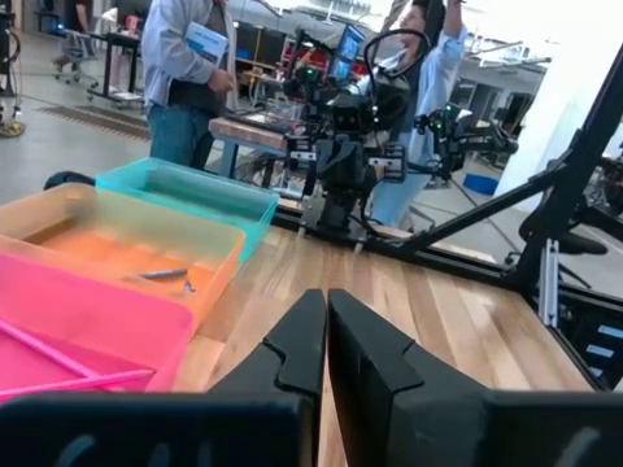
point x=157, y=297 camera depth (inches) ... 14
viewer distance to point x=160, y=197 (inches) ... 28
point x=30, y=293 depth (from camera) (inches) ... 14
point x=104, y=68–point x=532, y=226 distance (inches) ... 218
